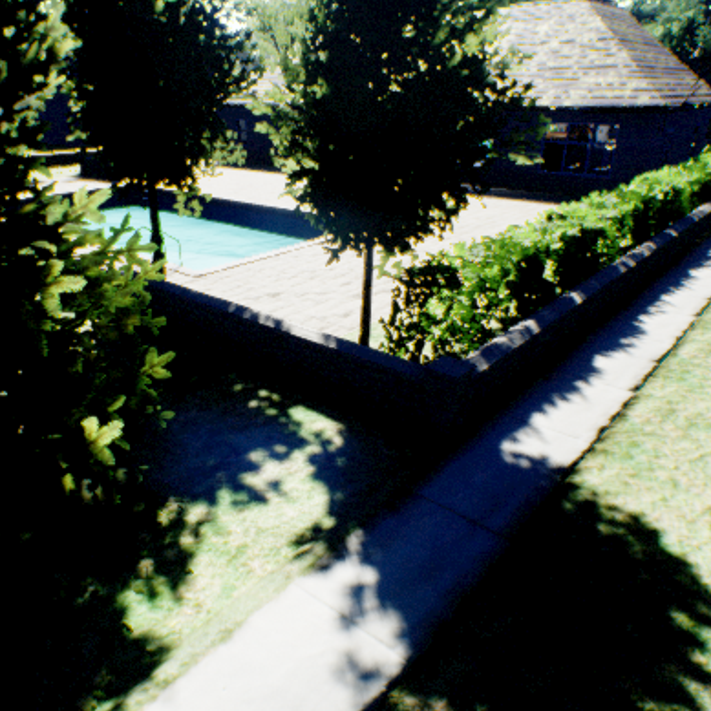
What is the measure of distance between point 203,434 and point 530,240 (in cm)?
629

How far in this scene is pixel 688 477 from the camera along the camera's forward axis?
22.8 feet

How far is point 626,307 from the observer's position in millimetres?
12120

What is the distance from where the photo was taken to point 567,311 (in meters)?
9.85

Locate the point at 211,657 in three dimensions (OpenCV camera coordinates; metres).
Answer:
(-1.12, 2.30, 4.44)

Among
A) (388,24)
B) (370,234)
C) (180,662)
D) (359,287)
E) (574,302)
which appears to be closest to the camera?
(180,662)

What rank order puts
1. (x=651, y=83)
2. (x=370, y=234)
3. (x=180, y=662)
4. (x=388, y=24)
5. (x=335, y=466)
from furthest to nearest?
(x=651, y=83), (x=370, y=234), (x=388, y=24), (x=335, y=466), (x=180, y=662)

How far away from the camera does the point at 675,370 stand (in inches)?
375

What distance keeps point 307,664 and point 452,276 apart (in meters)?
5.15

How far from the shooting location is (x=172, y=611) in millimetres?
4904

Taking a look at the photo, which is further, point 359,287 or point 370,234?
point 359,287

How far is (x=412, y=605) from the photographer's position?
504 cm

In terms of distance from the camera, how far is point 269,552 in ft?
18.4

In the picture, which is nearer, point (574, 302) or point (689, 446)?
point (689, 446)

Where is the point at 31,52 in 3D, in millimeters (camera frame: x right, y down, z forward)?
(-2673, -2505, 4479)

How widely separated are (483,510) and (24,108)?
5910mm

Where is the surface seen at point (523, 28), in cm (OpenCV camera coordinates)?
(765, -1516, 2763)

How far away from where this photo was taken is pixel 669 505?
6.48 metres

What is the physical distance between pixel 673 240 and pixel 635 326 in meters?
5.34

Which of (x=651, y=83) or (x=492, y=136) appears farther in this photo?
(x=651, y=83)

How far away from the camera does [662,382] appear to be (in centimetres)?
910

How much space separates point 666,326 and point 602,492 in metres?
5.86

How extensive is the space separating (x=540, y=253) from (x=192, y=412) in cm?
610
